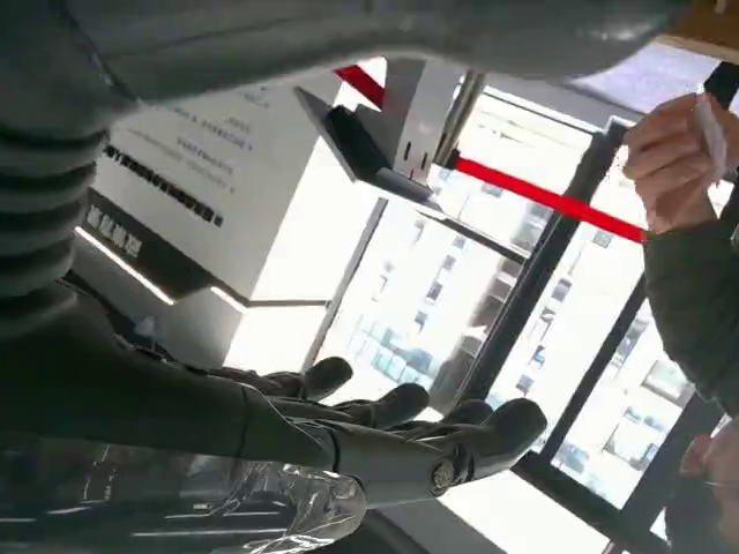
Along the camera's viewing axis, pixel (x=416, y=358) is 372 centimeters out.
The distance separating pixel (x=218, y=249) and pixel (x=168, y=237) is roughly 45 centimeters.
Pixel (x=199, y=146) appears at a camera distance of 335 centimeters.
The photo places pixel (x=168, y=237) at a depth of 345 centimeters.
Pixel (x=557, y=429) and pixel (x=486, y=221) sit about 151 centimeters from each other.
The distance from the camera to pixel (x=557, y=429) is 325 centimeters.
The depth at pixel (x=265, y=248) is 309 centimeters.
